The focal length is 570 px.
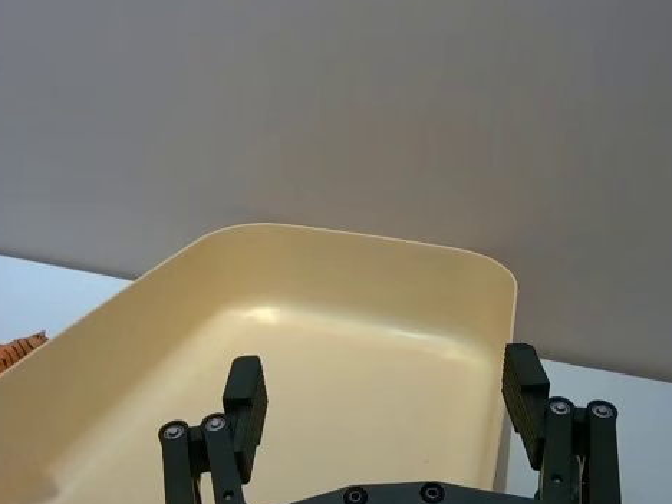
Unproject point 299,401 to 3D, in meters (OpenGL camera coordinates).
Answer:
(-0.025, -0.103, -0.391)

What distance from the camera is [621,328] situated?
41.5 cm

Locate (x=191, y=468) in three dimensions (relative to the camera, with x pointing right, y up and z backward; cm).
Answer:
(-3.6, -5.5, -14.6)

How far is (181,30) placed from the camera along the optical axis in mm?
428

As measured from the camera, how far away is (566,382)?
1.332ft

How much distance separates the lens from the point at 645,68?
13.16 inches

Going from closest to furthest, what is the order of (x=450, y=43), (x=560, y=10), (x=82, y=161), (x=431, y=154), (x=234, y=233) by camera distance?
(x=560, y=10) → (x=450, y=43) → (x=431, y=154) → (x=234, y=233) → (x=82, y=161)

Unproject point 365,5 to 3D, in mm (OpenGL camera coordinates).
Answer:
(20, 166, -375)

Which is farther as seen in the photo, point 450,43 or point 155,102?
point 155,102

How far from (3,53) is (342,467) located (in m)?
0.437

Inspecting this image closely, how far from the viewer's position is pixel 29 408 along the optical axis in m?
0.322

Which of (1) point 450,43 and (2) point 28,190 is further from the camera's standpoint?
(2) point 28,190

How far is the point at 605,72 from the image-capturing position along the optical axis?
1.126 feet

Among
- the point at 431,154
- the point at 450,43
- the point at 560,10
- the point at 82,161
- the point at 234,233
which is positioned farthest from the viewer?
the point at 82,161

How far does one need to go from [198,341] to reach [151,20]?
24.7cm

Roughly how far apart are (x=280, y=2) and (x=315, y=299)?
228 millimetres

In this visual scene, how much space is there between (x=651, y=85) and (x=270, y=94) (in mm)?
263

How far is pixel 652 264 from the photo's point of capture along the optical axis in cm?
38.6

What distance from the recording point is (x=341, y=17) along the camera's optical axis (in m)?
0.385

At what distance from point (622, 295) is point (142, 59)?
0.409 m

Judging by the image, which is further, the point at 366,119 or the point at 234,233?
the point at 234,233

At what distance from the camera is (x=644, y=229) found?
377mm

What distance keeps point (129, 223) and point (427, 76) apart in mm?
305
